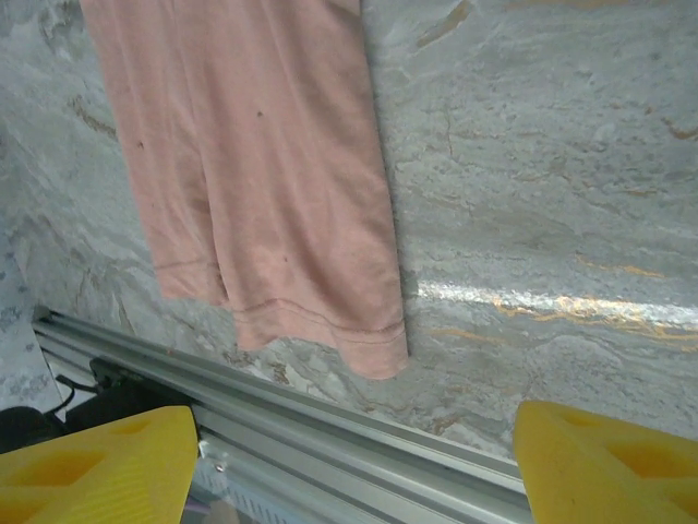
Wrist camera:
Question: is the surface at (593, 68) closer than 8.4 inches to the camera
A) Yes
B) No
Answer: A

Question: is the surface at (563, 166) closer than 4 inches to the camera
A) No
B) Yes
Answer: A

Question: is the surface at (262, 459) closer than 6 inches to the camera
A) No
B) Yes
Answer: A

